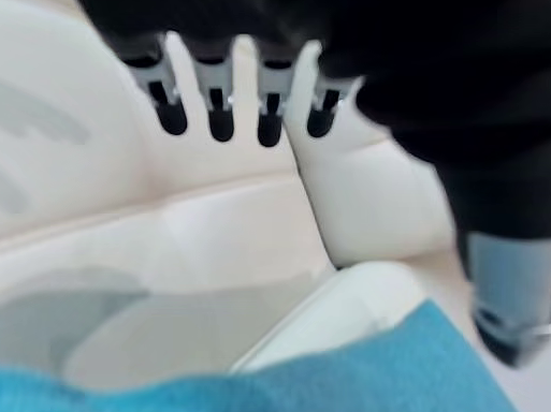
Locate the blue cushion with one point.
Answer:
[235,401]

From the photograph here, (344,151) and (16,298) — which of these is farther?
(344,151)

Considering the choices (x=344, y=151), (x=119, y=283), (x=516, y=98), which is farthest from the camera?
(x=344, y=151)

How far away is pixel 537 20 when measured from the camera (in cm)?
5.7

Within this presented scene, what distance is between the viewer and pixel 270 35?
0.094 meters

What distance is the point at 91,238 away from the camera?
0.722 ft

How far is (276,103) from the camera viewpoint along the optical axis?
0.182m

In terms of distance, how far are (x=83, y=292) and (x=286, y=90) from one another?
0.178 metres

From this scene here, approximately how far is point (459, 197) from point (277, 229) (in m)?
0.317

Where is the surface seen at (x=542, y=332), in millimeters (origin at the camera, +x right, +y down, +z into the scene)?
(109, 51, 133)

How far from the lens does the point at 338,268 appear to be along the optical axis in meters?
0.484

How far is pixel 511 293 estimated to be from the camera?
0.124m

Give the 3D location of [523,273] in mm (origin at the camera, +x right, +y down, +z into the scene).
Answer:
(87, 24, 116)

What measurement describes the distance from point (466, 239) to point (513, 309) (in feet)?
0.132

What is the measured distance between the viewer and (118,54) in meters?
0.115

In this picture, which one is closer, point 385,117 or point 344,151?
point 385,117

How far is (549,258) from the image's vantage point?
0.108 m

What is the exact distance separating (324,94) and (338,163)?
0.975ft
